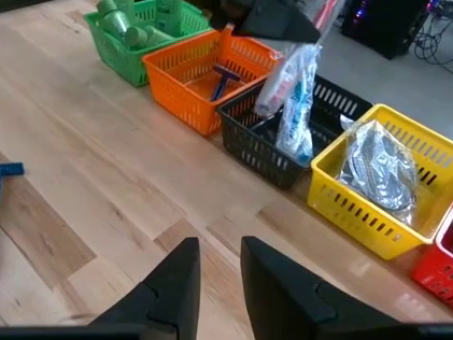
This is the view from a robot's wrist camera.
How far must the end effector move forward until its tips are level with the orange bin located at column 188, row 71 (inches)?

Around 15.2 in to go.

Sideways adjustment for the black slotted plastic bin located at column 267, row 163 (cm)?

6.3 cm right, roughly.

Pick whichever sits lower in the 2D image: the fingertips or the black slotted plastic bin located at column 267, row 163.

In the 2D image, the fingertips appear lower than the black slotted plastic bin located at column 267, row 163.

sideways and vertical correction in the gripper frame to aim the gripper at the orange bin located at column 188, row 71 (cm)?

It's 1.6 cm left and 4.0 cm up.

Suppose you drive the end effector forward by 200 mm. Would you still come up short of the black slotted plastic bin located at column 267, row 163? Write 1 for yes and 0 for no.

1

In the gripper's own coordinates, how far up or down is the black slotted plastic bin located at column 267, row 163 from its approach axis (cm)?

Move 4.2 cm down.

